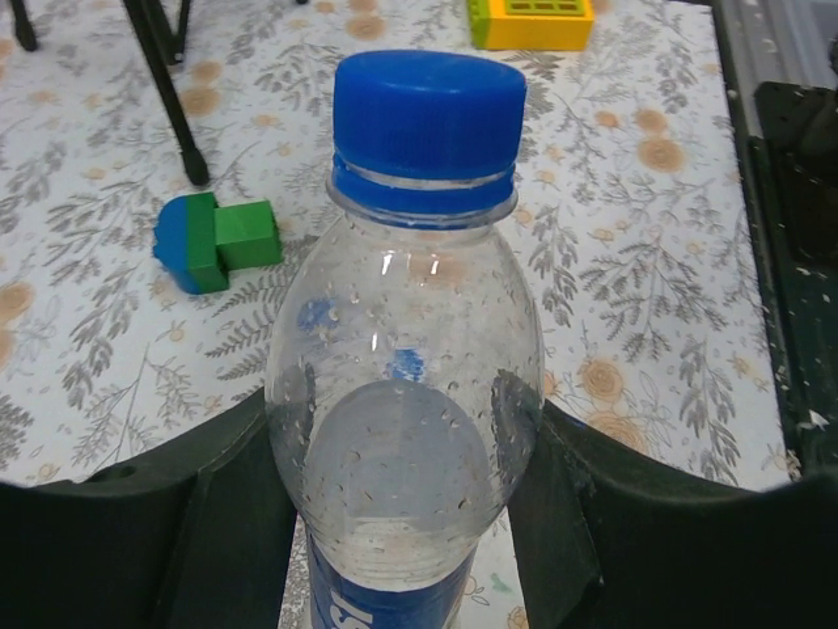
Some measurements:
**Question:** On screen, relative to the blue label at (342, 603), is the green block at (249, 243) up or down?
**Answer:** up

**Question:** depth check: moving the blue label to the green block at (249, 243), does it go closer to the camera or farther from it?
**Answer:** farther

**Question:** Given a 7 centimetres finger opening, is the green block at (249, 243) narrow enough? Yes or no?
**Answer:** yes

**Question:** Does the green block at (249, 243) need to be pushed right or left to be horizontally centred in the photo?
**Answer:** right

